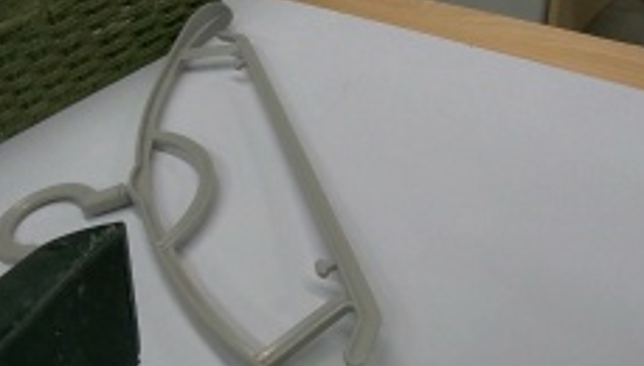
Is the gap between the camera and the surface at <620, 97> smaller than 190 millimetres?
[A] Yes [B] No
[B]
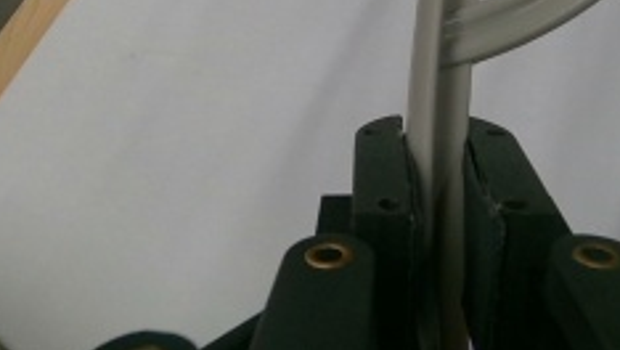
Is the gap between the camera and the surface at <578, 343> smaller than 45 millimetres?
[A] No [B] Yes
[A]
